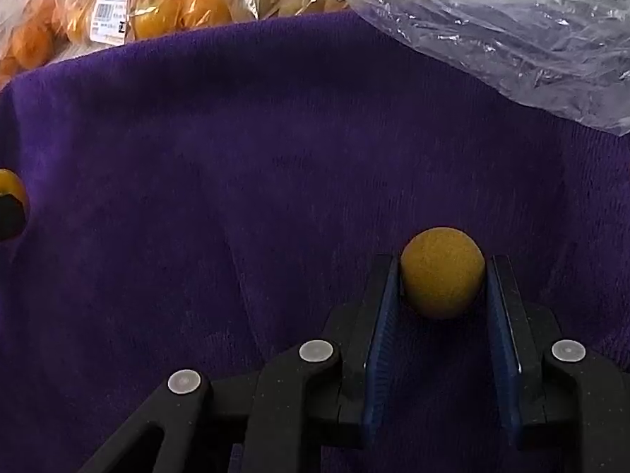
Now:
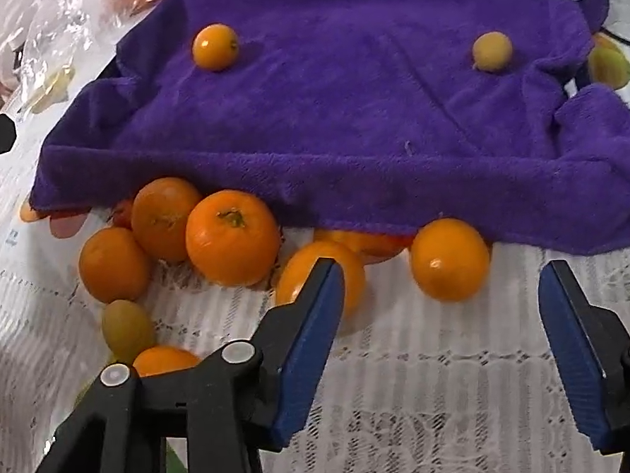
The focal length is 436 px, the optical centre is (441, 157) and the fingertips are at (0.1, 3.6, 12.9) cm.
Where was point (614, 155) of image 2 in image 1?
out of view
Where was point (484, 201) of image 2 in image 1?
out of view
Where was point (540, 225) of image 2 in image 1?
out of view
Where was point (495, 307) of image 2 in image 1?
out of view
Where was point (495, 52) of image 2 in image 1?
[449, 281]
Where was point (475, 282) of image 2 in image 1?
out of view
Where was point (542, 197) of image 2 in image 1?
out of view
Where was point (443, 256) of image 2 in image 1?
out of view
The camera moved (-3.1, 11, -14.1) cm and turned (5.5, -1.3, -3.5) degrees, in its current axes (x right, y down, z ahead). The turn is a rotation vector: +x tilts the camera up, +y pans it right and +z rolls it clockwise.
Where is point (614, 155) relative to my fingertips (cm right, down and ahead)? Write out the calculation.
In image 1: out of view, so can't triangulate
Estimated depth ≈ 16.9 cm
Right of the camera ≈ 7.1 cm
Down from the camera ≈ -0.1 cm
From the fingertips = (right, down, depth) − fingertips = (7.1, -0.1, 16.9) − (0.1, 3.6, 12.9) = (7.0, -3.7, 4.0) cm
Is that point where the fingertips would close? no
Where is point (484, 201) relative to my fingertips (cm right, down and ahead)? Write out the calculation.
In image 1: out of view, so can't triangulate
Estimated depth ≈ 17.8 cm
Right of the camera = (x − centre x) × depth / focal length = (484 − 441) × 17.8 / 436 = 1.8 cm
Down from the camera = (y − centre y) × depth / focal length = (201 − 157) × 17.8 / 436 = 1.8 cm
From the fingertips = (right, down, depth) − fingertips = (1.8, 1.8, 17.8) − (0.1, 3.6, 12.9) = (1.7, -1.8, 4.9) cm
Is that point where the fingertips would close? no
